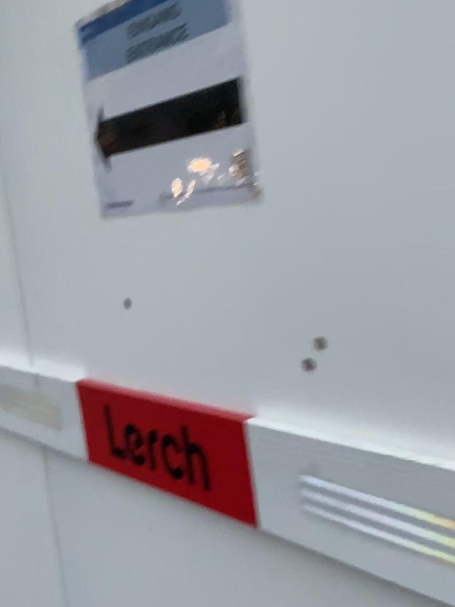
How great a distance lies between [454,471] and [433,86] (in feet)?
1.18

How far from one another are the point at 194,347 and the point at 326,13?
0.51 meters

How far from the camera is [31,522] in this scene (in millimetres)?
2008

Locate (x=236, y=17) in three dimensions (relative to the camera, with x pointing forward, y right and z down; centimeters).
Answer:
(105, 1, -33)

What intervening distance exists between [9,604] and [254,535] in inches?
48.1

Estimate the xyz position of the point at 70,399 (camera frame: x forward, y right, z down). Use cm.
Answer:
(164, -28, 17)

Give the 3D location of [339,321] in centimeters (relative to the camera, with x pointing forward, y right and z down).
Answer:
(100, 12, 2)

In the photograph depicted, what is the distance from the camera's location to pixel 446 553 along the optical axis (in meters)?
0.91

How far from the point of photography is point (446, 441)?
91cm

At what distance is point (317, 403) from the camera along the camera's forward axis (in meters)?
1.07

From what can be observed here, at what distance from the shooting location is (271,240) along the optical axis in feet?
3.53

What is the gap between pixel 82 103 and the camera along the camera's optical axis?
1.40m

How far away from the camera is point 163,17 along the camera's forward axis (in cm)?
119

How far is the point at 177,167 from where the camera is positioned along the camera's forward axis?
1.23 metres

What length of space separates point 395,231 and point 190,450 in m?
0.53

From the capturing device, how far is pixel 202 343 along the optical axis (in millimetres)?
1247
